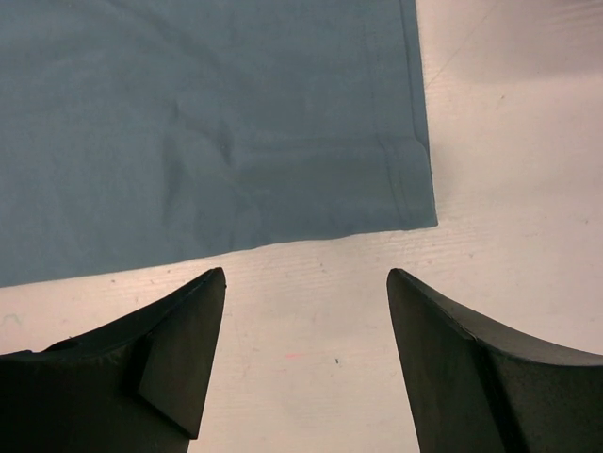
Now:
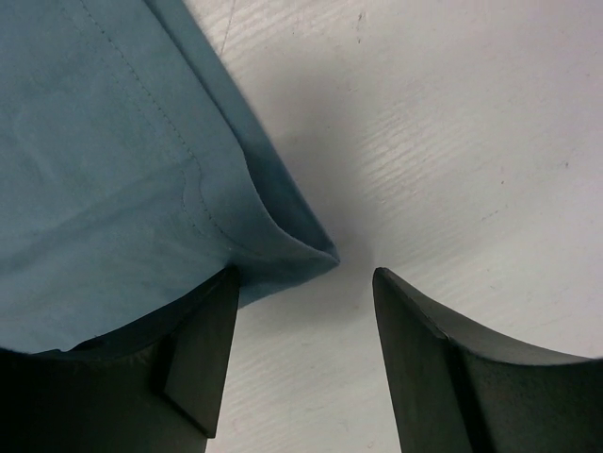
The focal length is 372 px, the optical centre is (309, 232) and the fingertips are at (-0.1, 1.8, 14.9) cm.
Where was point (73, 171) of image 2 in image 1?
[321, 115]
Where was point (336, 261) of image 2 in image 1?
[436, 224]
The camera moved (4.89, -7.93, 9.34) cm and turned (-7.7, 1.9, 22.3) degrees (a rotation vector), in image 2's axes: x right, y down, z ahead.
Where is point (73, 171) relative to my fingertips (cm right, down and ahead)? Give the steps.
In image 1: (321, 115)
Lens distortion: small
Corrected for the turn = (321, 115) rotated by (7.7, -1.9, -22.3) degrees = (252, 65)
Disparity in x = 252 - 73 = 179 px
Pixels from centre = 252 - 309 = -57 px
Depth = (focal length × move right - pixels from centre × move ahead) / disparity = (372 × 4.89 - (-57) × 9.34) / 179 = (1819.08 - (-532.38)) / 179 = 2351.46 / 179 = 13.1 cm
Right of the camera = (x - centre x) × depth / focal length = (73 - 309) × 13.1 / 372 = -8.3 cm
Down from the camera = (y - centre y) × depth / focal length = (171 - 232) × 13.1 / 372 = -2.1 cm
From the fingertips = (right, down, depth) - fingertips = (-8.3, -2.1, 13.1) - (-0.1, 1.8, 14.9) = (-8.2, -3.9, -1.8) cm
Would the fingertips close on that exact spot? no
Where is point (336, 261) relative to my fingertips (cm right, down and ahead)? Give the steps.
In image 1: (436, 224)
Lens distortion: small
Corrected for the turn = (436, 224) rotated by (7.7, -1.9, -22.3) degrees = (403, 129)
Disparity in y = 129 - 261 = -132 px
Pixels from centre = 129 - 232 = -103 px
Depth = (focal length × move down - pixels from centre × move ahead) / disparity = (372 × (-7.93) - (-103) × 9.34) / (-132) = (-2949.96 - (-962.02)) / (-132) = -1987.94 / (-132) = 15.1 cm
Right of the camera = (x - centre x) × depth / focal length = (336 - 309) × 15.1 / 372 = 1.1 cm
Down from the camera = (y - centre y) × depth / focal length = (261 - 232) × 15.1 / 372 = 1.2 cm
From the fingertips = (right, down, depth) - fingertips = (1.1, 1.2, 15.1) - (-0.1, 1.8, 14.9) = (1.2, -0.6, 0.2) cm
Would the fingertips close on that exact spot? maybe
